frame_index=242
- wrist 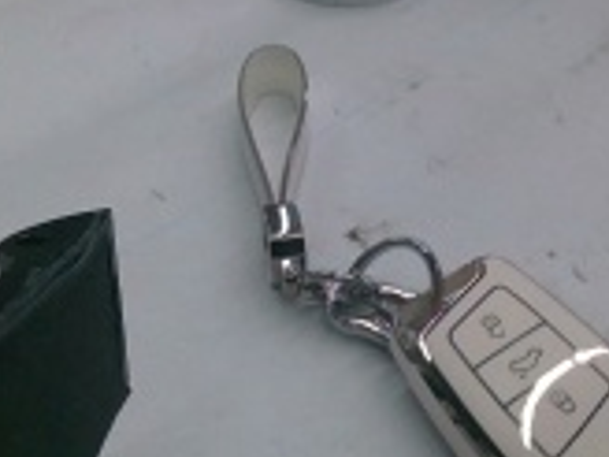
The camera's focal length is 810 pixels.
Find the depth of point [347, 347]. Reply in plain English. From where the picture was taken, point [347, 347] is about 18.4 cm away.
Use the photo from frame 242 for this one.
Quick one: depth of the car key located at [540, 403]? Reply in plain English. The car key located at [540, 403] lies at roughly 15.3 cm from the camera.
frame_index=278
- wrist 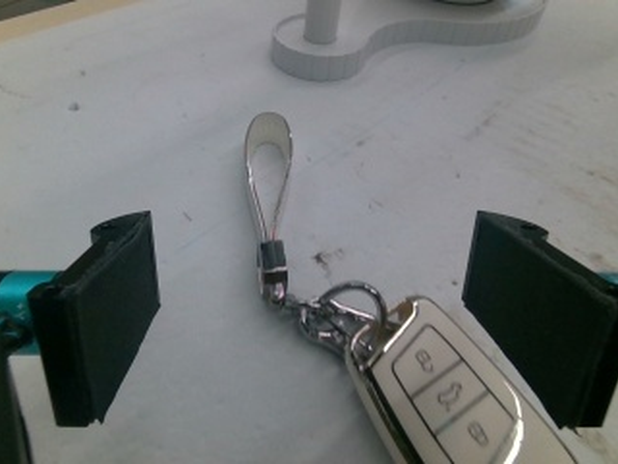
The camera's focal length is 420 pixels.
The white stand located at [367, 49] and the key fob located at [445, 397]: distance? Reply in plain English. The distance from the white stand located at [367, 49] to the key fob located at [445, 397] is 21.1 cm.
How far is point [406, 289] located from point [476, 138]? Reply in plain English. Point [406, 289] and point [476, 138] are 10.9 cm apart.
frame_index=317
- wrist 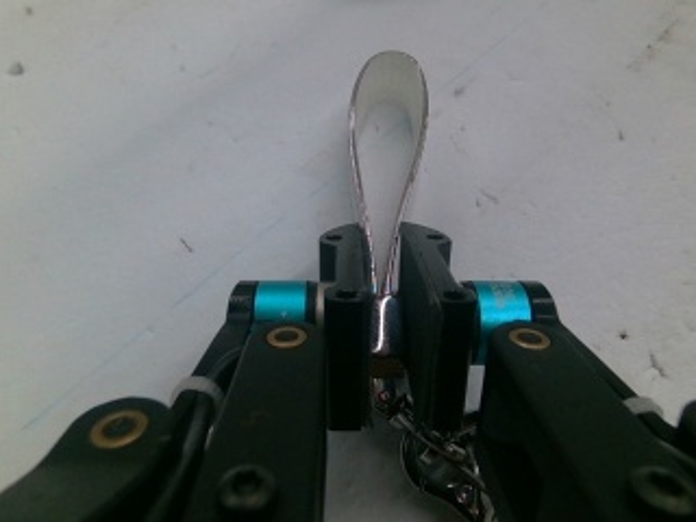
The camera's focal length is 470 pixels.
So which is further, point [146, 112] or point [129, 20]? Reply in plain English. For point [146, 112] versus point [129, 20], the deeper object is point [129, 20].
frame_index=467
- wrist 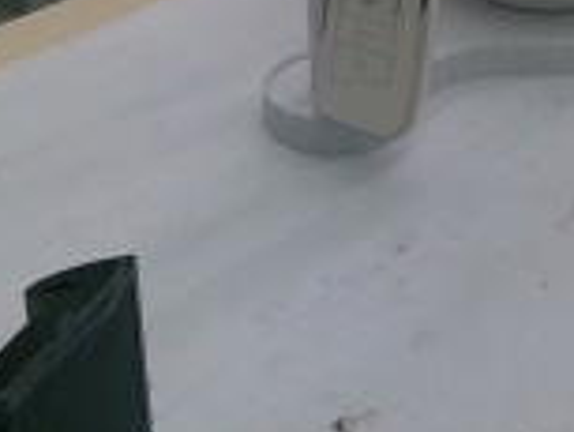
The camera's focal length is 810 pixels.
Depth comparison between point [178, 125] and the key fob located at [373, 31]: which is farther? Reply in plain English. Between point [178, 125] and the key fob located at [373, 31], the greater distance from the camera belongs to point [178, 125].
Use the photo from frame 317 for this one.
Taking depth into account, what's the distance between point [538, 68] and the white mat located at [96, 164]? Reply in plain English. As the crow flies, point [538, 68] to the white mat located at [96, 164] is 14.0 cm.
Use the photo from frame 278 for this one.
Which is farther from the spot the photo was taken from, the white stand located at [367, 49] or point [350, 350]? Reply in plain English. Of the white stand located at [367, 49] and point [350, 350], the one with the larger depth is the white stand located at [367, 49].
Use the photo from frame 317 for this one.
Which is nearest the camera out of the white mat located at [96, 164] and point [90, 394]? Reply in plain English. For the white mat located at [96, 164] versus point [90, 394], closer to the camera is point [90, 394].
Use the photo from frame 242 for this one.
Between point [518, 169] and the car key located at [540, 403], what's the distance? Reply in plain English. Measured point to point, point [518, 169] and the car key located at [540, 403] are 9.7 cm apart.
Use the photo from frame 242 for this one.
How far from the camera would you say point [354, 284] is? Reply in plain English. Along the camera's viewing axis, point [354, 284] is 18.8 cm out.
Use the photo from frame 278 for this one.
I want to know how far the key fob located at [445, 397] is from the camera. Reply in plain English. Seen from the camera, the key fob located at [445, 397] lies at a depth of 11.6 cm.
